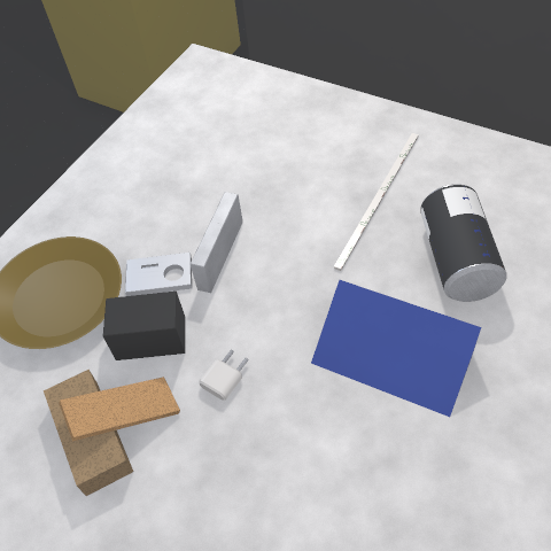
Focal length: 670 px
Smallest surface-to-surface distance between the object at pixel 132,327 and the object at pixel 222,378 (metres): 0.038 m
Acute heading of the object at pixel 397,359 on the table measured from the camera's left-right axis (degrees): 26 degrees
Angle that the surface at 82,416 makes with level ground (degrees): 26 degrees
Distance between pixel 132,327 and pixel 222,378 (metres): 0.107 m
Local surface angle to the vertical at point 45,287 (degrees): 90 degrees
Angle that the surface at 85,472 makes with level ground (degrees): 1 degree
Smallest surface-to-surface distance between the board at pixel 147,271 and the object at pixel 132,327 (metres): 0.038 m
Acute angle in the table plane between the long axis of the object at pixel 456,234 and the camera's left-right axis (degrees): 85 degrees
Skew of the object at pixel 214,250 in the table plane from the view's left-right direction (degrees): 72 degrees
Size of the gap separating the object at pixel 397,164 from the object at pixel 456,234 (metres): 0.059 m
